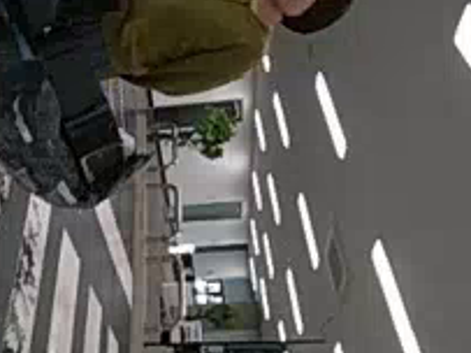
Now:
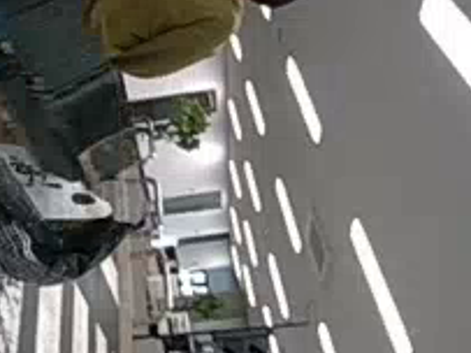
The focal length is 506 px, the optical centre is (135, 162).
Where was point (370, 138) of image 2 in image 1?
[396, 158]
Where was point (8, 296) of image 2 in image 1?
[24, 294]
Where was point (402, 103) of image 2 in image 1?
[431, 125]
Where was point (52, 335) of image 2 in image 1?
[64, 336]
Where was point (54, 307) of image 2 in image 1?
[68, 306]
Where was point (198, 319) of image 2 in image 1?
[210, 328]
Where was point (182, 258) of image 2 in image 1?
[198, 267]
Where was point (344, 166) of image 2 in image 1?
[368, 185]
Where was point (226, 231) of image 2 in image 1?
[244, 242]
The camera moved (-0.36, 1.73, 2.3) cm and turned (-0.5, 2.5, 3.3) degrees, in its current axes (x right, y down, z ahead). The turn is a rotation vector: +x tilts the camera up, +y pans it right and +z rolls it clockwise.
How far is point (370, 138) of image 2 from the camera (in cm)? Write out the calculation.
Match in image 1: (396, 158)
Lens distortion: small
Without the rotation = (396, 158) rotated by (0.5, -2.5, -3.3) degrees = (368, 140)
Shift in x = 368 - 370 = -2 px, too small to triangulate
Depth ≈ 428.9 cm
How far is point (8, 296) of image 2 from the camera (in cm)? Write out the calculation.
Match in image 1: (24, 294)
Lens distortion: small
Without the rotation = (24, 294) rotated by (0.5, -2.5, -3.3) degrees = (9, 297)
Shift in x = 9 - 8 = 1 px, too small to triangulate
Depth ≈ 293.2 cm
